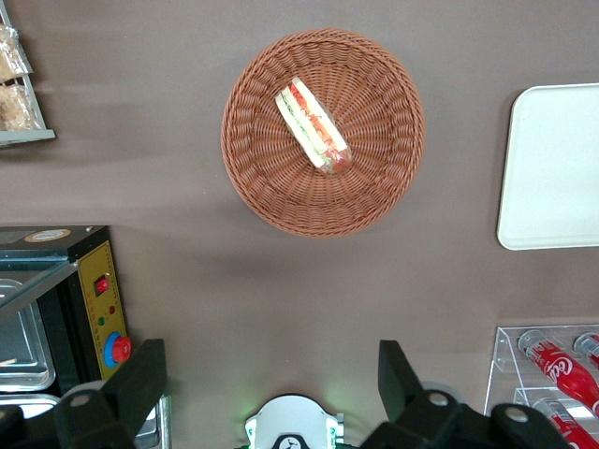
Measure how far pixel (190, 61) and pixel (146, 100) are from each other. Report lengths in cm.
9.2 centimeters
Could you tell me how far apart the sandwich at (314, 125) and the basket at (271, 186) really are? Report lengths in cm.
14.6 centimeters
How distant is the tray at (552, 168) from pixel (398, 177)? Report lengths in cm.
26.8 centimeters
